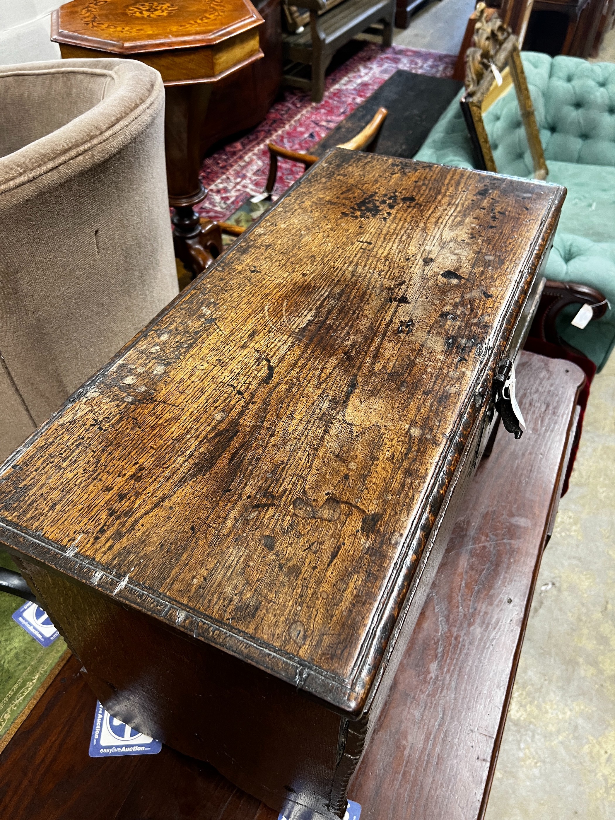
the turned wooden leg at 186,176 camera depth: 1.85 metres
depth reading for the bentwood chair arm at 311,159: 2.03 metres
